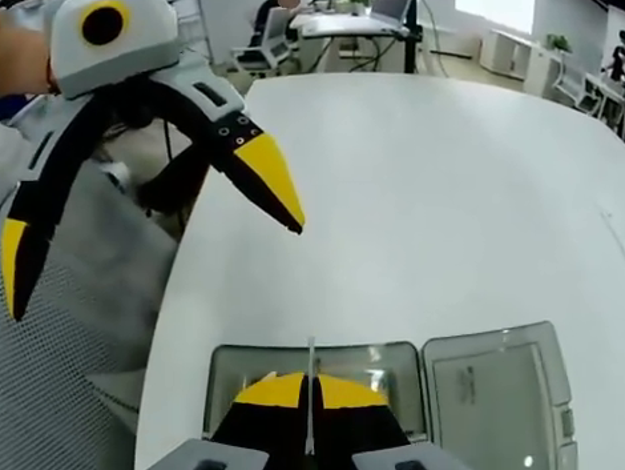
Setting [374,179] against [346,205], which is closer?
[346,205]

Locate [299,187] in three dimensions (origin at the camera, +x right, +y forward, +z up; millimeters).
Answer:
(-14, 308, 53)

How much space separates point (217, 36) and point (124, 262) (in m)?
3.813

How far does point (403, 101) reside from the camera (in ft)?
1.502

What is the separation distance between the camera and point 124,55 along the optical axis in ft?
0.338

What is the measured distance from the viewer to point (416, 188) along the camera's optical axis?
11.58 inches

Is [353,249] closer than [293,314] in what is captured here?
No

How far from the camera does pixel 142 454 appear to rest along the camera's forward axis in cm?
13.1

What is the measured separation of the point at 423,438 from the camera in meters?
0.112

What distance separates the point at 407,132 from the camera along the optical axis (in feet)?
1.241

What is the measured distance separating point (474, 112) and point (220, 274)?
51.3 cm

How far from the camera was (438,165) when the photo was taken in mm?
322

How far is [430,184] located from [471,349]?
0.664ft

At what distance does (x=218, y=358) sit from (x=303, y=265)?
0.115 meters

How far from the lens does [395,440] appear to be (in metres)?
0.059

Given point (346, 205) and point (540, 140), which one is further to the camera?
point (540, 140)

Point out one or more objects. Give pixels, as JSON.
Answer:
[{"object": "open clear plastic box", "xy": [282, 365]}, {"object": "thin clear divider", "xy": [310, 357]}]

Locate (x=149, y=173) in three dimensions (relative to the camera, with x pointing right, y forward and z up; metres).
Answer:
(-0.556, 0.835, 0.216)
